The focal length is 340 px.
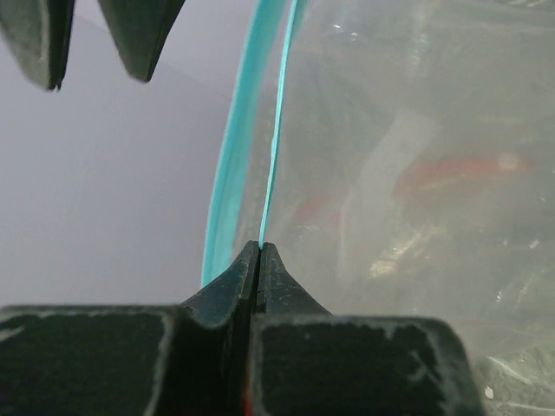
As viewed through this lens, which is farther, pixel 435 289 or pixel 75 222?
pixel 75 222

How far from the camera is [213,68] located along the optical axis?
0.767 metres

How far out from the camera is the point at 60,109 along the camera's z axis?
62.1cm

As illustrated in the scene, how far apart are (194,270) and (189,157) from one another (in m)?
0.258

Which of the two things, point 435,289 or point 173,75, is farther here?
point 173,75

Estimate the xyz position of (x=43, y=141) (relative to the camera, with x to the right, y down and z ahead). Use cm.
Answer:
(-41.2, -12.1, 59.5)

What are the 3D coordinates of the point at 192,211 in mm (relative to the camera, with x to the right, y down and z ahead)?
(-190, 4, 766)

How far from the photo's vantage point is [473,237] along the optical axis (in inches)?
14.01

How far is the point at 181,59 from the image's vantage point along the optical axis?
751 millimetres

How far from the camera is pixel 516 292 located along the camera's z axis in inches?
12.01

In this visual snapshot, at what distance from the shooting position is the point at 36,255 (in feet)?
1.845

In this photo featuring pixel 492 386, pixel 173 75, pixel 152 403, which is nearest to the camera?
pixel 152 403

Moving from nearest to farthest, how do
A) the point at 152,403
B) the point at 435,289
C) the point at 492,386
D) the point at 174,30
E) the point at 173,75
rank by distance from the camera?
the point at 152,403 < the point at 492,386 < the point at 435,289 < the point at 174,30 < the point at 173,75

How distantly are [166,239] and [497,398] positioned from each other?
2.007ft

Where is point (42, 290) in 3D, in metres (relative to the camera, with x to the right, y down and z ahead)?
(-0.389, 0.134, 0.560)

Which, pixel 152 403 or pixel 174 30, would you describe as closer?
pixel 152 403

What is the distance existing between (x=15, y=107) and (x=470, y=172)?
707 mm

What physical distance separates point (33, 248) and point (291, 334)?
2.194ft

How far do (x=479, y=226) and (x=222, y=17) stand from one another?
0.566m

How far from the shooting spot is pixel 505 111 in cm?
36.6

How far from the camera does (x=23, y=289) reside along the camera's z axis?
0.543 metres

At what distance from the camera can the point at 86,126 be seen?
2.120ft
